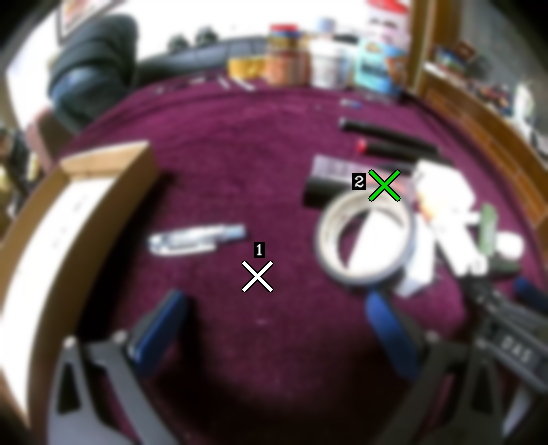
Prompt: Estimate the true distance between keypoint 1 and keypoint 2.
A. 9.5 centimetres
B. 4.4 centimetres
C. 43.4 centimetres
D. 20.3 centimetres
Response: A

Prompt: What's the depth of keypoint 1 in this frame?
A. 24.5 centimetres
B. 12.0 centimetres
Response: B

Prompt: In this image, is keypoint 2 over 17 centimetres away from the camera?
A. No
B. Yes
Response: A

